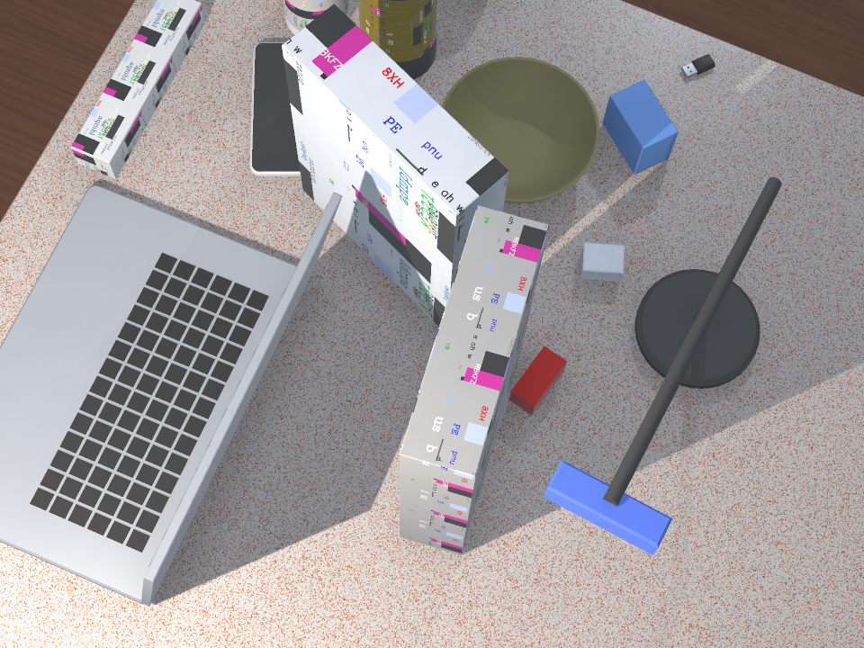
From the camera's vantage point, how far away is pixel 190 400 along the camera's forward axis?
4.538ft

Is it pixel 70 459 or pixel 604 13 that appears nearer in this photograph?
pixel 70 459

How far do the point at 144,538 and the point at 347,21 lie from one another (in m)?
0.486

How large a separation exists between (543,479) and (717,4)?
3.835 ft

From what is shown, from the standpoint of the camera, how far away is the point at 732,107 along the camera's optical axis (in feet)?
4.954

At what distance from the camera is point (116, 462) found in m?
1.362

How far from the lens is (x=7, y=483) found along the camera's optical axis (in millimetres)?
1355

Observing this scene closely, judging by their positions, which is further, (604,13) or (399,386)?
(604,13)

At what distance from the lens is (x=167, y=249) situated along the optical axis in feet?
4.706

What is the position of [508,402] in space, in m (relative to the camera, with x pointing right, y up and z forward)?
(0.071, -0.073, 1.401)

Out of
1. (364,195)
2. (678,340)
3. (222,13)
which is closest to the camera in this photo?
(364,195)

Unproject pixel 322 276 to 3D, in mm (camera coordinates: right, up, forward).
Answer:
(-104, 45, 1441)

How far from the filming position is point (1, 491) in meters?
1.352

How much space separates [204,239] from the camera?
1.438 m

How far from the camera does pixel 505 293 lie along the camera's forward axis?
44.56 inches

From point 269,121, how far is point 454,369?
47.5cm

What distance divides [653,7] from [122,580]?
1347 mm
